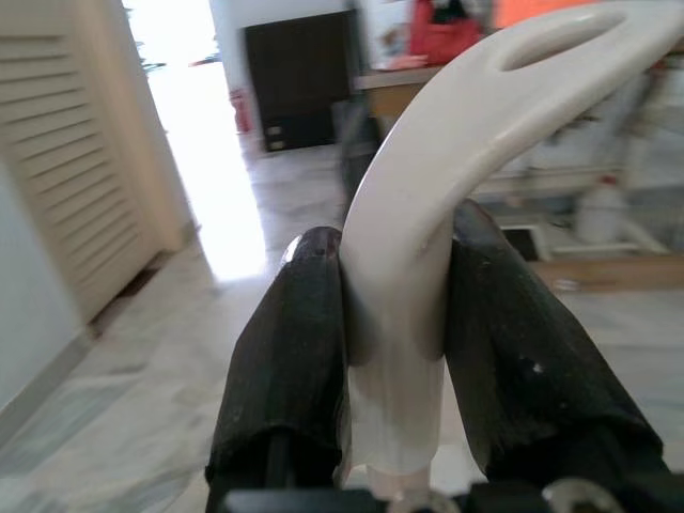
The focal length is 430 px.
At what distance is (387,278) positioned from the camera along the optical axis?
70 mm

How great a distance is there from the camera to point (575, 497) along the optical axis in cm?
8.8

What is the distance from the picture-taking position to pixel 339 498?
10.7cm

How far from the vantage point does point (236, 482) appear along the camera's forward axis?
0.093 meters

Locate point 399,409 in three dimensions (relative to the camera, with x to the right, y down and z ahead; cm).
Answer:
(1.2, 3.4, 9.3)

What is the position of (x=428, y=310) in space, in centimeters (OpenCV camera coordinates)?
(1.5, 1.1, 7.5)

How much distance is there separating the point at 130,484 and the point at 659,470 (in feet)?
3.734

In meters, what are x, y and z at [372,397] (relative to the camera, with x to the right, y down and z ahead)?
(0.006, 0.031, 0.090)

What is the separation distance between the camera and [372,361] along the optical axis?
83 millimetres

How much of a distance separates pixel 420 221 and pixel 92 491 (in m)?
1.195

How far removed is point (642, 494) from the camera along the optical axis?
89 mm

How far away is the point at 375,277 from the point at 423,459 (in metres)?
0.064

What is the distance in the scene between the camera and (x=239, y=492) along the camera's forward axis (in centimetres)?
9.3

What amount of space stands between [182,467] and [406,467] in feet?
3.473

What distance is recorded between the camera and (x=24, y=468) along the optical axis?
1.030 metres

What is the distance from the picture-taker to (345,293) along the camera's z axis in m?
0.078

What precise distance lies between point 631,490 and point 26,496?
1.277 meters
